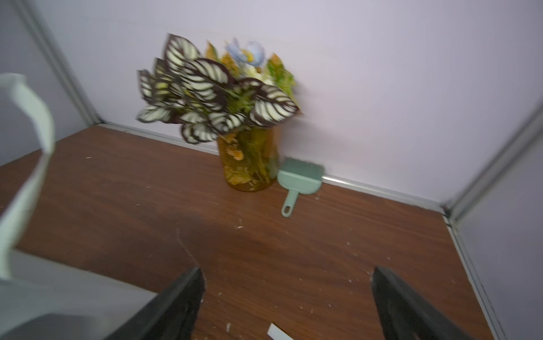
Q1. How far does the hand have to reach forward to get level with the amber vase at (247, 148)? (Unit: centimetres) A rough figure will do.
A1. 31 centimetres ahead.

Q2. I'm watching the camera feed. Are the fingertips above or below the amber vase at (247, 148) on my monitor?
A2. In the frame, the fingertips are below the amber vase at (247, 148).

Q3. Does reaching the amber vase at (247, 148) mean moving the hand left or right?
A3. I'd say left.

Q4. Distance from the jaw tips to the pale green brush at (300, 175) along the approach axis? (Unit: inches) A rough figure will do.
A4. Looks like 16 inches.

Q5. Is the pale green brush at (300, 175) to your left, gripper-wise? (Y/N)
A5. N

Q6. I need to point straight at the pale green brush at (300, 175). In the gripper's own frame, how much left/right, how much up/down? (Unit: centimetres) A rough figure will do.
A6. It's 5 centimetres to the right and 15 centimetres down.

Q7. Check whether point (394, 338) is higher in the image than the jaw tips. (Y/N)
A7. N.

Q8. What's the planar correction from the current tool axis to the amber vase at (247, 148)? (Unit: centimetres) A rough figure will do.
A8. To line the gripper up with the amber vase at (247, 148) in its own frame, it should move 7 centimetres to the left and 5 centimetres down.

